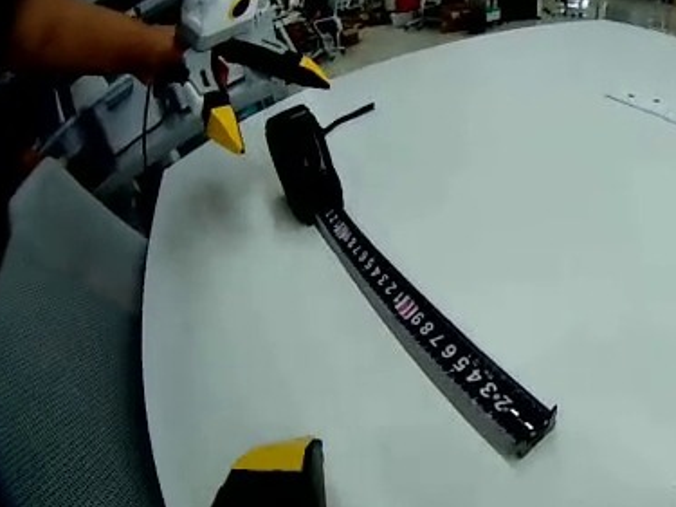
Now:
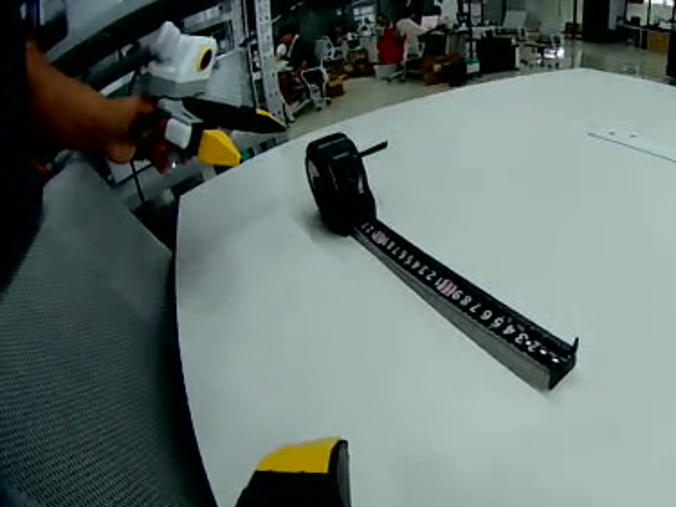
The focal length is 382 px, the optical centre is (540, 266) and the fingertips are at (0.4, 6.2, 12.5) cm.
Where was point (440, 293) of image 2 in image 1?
[398, 315]
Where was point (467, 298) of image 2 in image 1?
[428, 325]
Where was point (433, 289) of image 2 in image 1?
[390, 309]
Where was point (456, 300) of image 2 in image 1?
[415, 327]
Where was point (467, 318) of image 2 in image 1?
[425, 352]
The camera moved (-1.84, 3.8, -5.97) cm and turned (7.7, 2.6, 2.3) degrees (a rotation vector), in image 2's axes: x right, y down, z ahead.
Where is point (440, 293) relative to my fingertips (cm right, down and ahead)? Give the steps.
In image 1: (398, 315)
Lens distortion: small
Corrected for the turn = (398, 315) rotated by (-7.7, -2.6, -2.3) degrees = (377, 376)
Shift in y = 376 - 293 = 83 px
Pixels from centre = 376 - 266 = 110 px
Depth = (focal length * move down - pixels from centre * move ahead) / shift = (382 * 3.8 - 110 * (-5.97)) / 83 = (1451.6 - (-656.7)) / 83 = 2108.3 / 83 = 25.4 cm
Right of the camera: about -6.8 cm
Down from the camera: about 1.8 cm
From the fingertips = (right, down, depth) - fingertips = (-6.8, 1.8, 25.4) - (0.4, 6.2, 12.5) = (-7.2, -4.4, 12.9) cm
Would the fingertips close on that exact spot? no
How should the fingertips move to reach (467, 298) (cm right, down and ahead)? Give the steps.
In image 1: (428, 325)
Lens distortion: small
Corrected for the turn = (428, 325) rotated by (-7.7, -2.6, -2.3) degrees = (409, 385)
Shift in y = 385 - 298 = 87 px
Pixels from centre = 385 - 266 = 119 px
Depth = (focal length * move down - pixels from centre * move ahead) / shift = (382 * 3.8 - 119 * (-5.97)) / 87 = (1451.6 - (-710.43)) / 87 = 2162.03 / 87 = 24.9 cm
Right of the camera = (x - centre x) * depth / focal length = (467 - 540) * 24.9 / 382 = -4.8 cm
Down from the camera = (y - centre y) * depth / focal length = (298 - 266) * 24.9 / 382 = 2.1 cm
From the fingertips = (right, down, depth) - fingertips = (-4.8, 2.1, 24.9) - (0.4, 6.2, 12.5) = (-5.2, -4.1, 12.4) cm
Would the fingertips close on that exact spot? no
